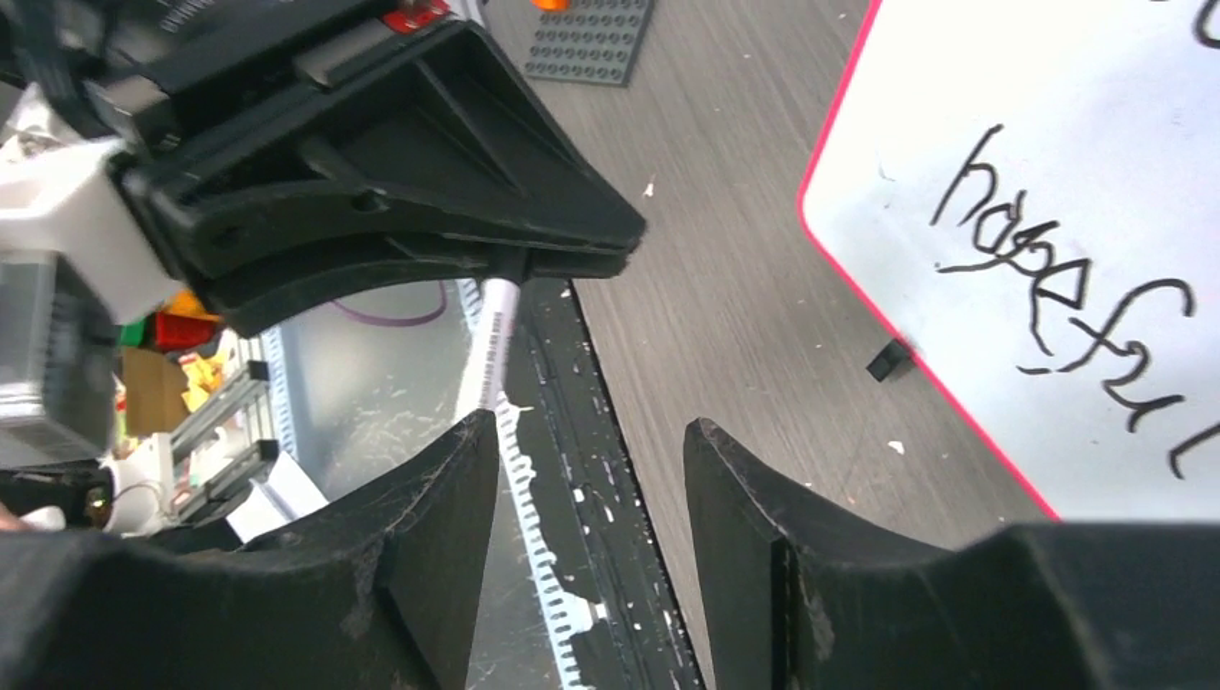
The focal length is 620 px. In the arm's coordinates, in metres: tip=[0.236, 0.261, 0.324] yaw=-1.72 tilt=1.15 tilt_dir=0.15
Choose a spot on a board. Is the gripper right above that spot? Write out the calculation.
Board: pixel (1010, 200)
Spot straight below the gripper: (858, 451)
Offset right in the image ≈ 0.097 m
Offset up in the image ≈ 0.108 m
Image right, in the arm's axes = (cos(yaw), sin(yaw)) = (cos(-1.72), sin(-1.72)) = (-0.149, -0.989)
Image up, in the arm's axes = (-sin(yaw), cos(yaw)) = (0.989, -0.149)
Move = offset right · image right + offset up · image up = 0.097 · (-0.149, -0.989) + 0.108 · (0.989, -0.149) = (0.092, -0.112) m
Goal = tip + move = (0.236, 0.261) + (0.092, -0.112) = (0.328, 0.149) m
Distance to move = √(0.092² + (-0.112)²) = 0.145 m
Lined up (within 0.02 m)? 0.145 ≥ 0.02, so no
